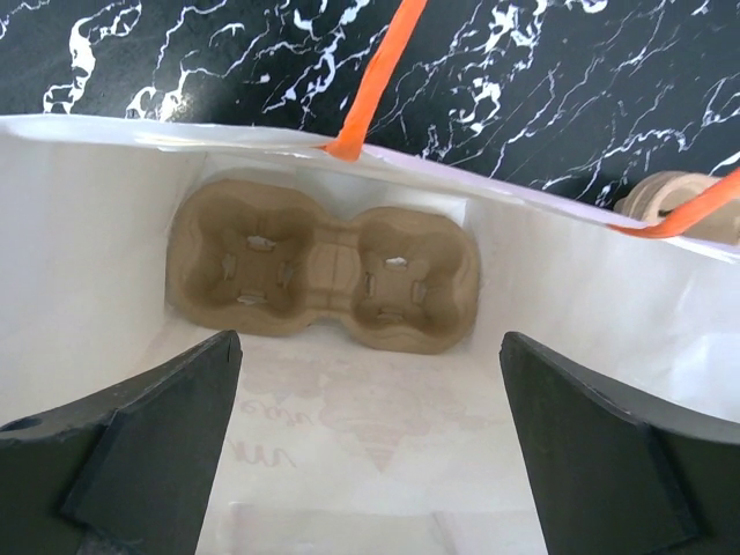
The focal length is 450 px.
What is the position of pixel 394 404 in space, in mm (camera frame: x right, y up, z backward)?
(11, -67, -250)

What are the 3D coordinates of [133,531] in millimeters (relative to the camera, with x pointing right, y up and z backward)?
(-45, -46, -83)

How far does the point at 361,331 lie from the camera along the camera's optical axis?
312mm

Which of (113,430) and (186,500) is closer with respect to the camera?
(113,430)

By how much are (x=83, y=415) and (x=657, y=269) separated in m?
0.187

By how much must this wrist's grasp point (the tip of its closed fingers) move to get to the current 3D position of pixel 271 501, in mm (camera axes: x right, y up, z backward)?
(-37, -63, -21)

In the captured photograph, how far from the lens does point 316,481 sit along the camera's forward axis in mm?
183

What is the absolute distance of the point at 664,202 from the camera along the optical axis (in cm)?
36.1

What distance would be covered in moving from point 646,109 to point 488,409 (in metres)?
0.304

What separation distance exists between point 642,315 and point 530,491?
0.090 meters

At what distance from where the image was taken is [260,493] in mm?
172

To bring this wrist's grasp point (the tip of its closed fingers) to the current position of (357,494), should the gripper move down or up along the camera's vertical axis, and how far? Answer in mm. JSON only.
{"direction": "down", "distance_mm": 65}

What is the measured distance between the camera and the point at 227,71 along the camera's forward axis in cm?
32.3

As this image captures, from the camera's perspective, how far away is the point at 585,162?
385mm

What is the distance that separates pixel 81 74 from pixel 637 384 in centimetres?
37.9

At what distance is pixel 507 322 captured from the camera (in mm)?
298

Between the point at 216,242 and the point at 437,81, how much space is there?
0.207 metres

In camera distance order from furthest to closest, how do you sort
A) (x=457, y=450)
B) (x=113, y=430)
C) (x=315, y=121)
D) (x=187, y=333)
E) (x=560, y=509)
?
1. (x=315, y=121)
2. (x=187, y=333)
3. (x=457, y=450)
4. (x=560, y=509)
5. (x=113, y=430)

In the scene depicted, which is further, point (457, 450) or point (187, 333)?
point (187, 333)

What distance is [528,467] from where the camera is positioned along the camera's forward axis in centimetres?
12.3

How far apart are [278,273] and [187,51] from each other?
0.554 feet

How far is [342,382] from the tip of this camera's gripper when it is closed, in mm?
120

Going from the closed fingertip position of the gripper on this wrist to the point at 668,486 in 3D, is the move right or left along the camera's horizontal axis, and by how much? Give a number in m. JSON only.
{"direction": "right", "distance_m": 0.044}

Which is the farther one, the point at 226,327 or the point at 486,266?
the point at 486,266

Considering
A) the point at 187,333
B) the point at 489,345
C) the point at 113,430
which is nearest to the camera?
the point at 113,430

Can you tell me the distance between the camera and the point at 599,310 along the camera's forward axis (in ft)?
0.669

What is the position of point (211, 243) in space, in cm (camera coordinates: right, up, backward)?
(-11.3, 2.7, -31.1)
